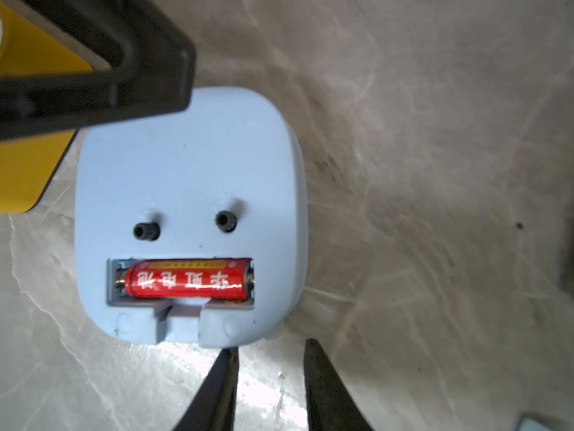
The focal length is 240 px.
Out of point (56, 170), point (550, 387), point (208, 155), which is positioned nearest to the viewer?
point (208, 155)

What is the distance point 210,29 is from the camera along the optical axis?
130mm

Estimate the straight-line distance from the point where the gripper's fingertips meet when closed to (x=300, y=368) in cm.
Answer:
3.1

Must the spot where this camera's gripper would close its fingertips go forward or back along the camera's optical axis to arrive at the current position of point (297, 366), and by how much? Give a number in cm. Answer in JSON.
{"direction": "forward", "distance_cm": 2.2}

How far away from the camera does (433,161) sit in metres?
0.116

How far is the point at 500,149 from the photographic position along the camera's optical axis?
114 millimetres

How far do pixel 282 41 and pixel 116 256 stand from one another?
0.123 m

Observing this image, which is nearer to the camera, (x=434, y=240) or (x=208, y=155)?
(x=208, y=155)

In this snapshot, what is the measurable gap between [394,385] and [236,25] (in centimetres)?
18.4

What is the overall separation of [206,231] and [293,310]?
0.198 ft

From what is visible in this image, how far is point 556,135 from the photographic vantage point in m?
0.112

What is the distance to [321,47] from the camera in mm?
124

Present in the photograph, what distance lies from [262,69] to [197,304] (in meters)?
0.111

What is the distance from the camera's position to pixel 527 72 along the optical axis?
11.5 cm

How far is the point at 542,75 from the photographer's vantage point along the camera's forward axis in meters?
0.114

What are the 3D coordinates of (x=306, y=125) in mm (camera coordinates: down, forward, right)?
(-42, 123, 9)

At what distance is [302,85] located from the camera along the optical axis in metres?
0.124

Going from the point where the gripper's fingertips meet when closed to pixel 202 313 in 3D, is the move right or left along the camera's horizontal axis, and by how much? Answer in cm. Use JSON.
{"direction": "left", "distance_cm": 2.3}

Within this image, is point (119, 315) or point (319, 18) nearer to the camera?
point (119, 315)

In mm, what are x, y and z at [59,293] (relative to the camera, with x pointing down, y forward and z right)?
(43, 132, -134)

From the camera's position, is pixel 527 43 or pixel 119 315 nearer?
pixel 119 315

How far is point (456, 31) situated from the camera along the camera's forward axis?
4.65 inches

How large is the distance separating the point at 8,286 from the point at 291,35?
0.215 m

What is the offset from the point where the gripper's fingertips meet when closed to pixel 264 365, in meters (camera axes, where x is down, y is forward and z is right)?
(0.018, 0.024, -0.005)

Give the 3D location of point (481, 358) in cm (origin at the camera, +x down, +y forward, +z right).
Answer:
(5.7, 11.1, 8.3)

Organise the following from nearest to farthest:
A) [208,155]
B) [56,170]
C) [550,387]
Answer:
[208,155] < [550,387] < [56,170]

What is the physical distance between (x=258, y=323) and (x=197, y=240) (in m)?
0.034
